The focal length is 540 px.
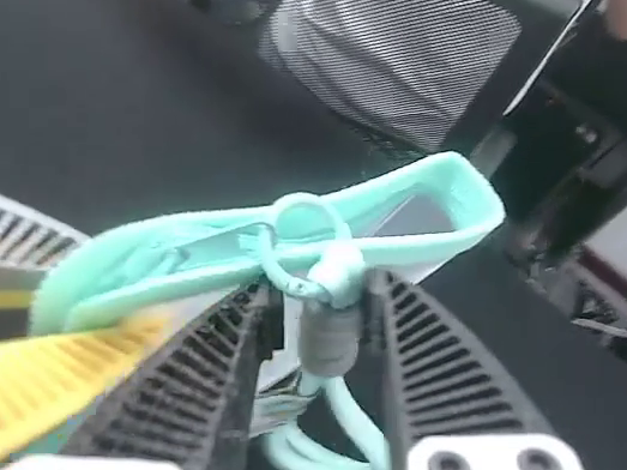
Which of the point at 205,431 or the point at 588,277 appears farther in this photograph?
the point at 588,277

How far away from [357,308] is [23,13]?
48.9 cm

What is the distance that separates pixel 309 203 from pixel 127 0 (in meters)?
0.518

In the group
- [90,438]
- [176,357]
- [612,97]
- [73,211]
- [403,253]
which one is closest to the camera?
[90,438]

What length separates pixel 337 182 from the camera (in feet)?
1.586

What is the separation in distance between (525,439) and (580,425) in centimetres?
37.9

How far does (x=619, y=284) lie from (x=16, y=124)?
5.974 ft

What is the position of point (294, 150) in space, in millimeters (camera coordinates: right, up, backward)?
(-18, 77, -493)

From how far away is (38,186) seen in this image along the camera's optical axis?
1.228ft

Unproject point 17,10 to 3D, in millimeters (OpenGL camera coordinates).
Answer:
(-264, 201, -488)

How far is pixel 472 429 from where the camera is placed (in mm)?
88

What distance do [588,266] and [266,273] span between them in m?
1.921

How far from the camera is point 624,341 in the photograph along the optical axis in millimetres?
1478

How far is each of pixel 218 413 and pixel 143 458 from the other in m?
0.013

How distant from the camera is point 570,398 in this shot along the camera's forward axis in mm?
416

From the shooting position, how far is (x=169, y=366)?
0.329ft

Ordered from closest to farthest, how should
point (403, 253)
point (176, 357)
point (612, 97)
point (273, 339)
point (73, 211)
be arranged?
point (176, 357), point (273, 339), point (403, 253), point (73, 211), point (612, 97)

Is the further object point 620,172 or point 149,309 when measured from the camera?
point 620,172

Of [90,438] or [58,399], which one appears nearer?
[90,438]

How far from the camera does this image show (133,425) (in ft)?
0.288

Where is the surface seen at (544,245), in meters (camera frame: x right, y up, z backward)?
(0.774, -0.034, -1.802)

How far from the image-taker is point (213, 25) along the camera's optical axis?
0.583 m

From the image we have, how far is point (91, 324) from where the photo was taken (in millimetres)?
136
